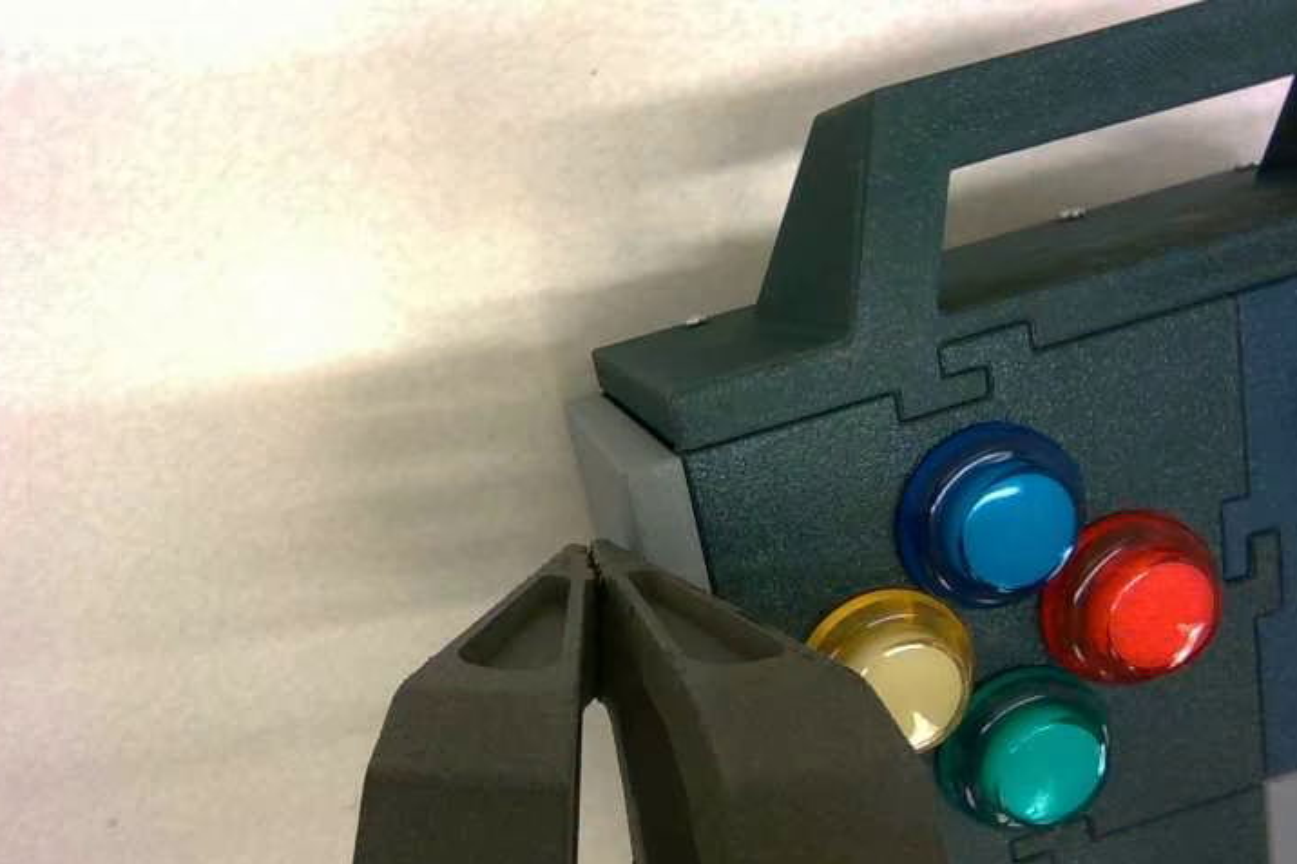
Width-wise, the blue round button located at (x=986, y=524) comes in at three centimetres.
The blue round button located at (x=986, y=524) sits twelve centimetres from the camera.
